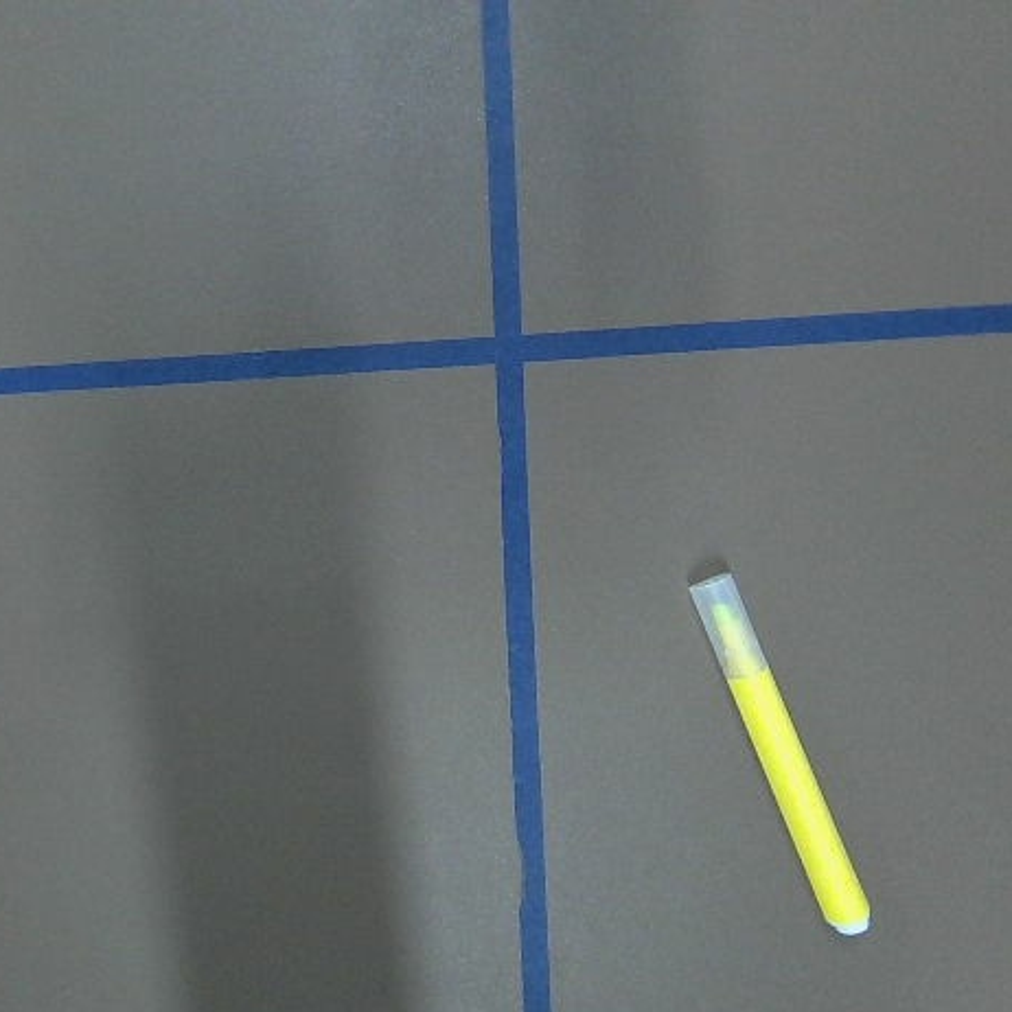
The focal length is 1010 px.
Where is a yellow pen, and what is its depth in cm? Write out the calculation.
Position in the image: (748, 673)
Endpoints: (708, 579), (856, 934)
Size in pixels = √((856 − 708)² + (934 − 579)²) = 385 px
Physical size ≈ 13.6 cm
Depth = focal length × physical size ÷ size in pixels = 1010 × 13.6 ÷ 385 = 35.7 cm
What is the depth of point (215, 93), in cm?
37.9
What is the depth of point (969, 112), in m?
0.355
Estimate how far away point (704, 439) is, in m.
0.366
